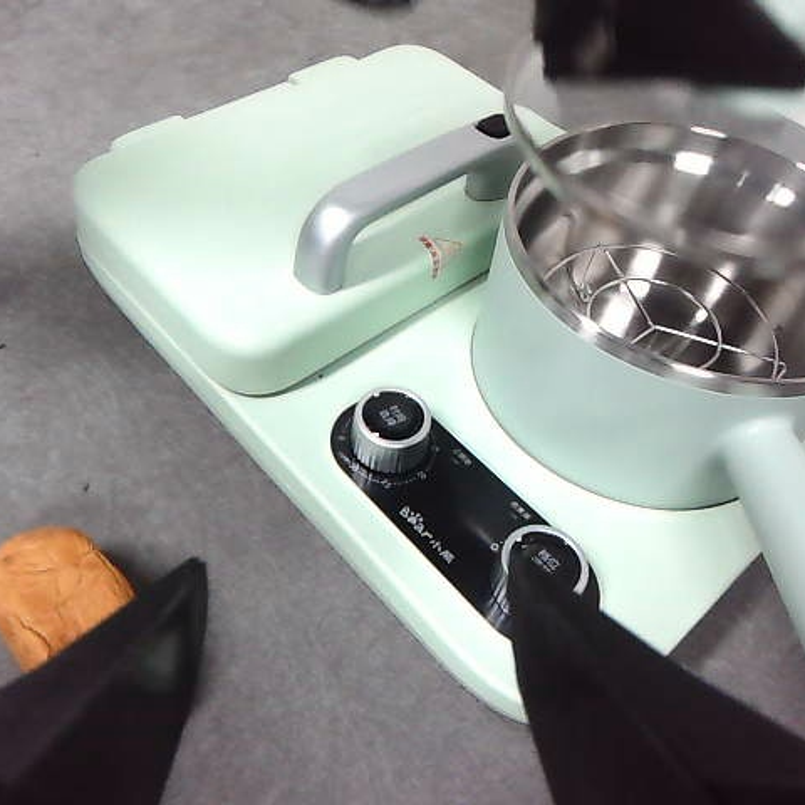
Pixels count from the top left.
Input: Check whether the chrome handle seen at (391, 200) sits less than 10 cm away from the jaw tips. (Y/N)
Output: N
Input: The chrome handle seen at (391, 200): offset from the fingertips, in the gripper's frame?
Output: right: 1.5 cm / up: 3.4 cm / forward: 23.7 cm
